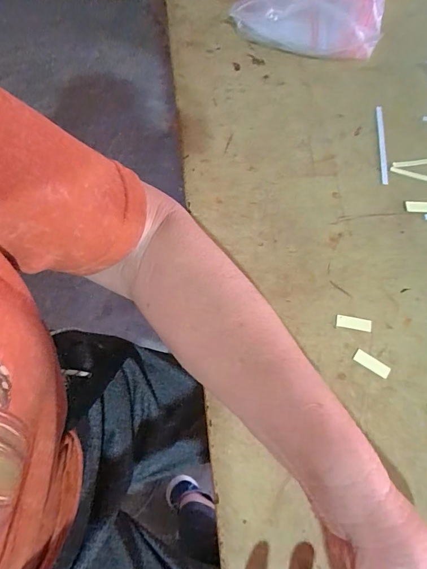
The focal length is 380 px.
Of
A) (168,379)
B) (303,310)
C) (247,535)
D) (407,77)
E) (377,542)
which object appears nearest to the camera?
(377,542)

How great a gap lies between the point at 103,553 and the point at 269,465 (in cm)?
27.4

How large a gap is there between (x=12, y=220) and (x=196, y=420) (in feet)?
1.209

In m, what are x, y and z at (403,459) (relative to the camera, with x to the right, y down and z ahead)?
(0.137, 0.126, 0.274)

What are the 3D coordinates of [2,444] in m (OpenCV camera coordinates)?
(-0.133, 0.101, 0.240)

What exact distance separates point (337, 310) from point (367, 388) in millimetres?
65

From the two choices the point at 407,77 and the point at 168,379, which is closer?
the point at 407,77

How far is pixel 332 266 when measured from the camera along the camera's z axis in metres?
0.329

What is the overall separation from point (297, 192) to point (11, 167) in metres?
0.245

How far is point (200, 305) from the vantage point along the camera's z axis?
0.249 metres

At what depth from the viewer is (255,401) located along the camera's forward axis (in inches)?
8.83

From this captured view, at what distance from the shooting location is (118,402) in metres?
0.447

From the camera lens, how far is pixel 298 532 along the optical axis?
0.845ft

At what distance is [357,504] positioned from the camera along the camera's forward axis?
18.4 centimetres

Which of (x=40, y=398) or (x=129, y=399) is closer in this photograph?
(x=40, y=398)

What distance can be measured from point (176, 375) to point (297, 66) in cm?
39.6

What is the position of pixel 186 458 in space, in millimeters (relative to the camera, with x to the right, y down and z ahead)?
(-37, 232, 508)

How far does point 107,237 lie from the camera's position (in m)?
0.253

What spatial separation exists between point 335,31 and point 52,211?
38.3 cm

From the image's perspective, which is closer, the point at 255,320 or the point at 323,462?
the point at 323,462

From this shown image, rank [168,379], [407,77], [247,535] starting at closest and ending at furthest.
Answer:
[247,535]
[407,77]
[168,379]

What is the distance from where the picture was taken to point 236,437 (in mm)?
281

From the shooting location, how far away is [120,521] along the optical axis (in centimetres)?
45.8
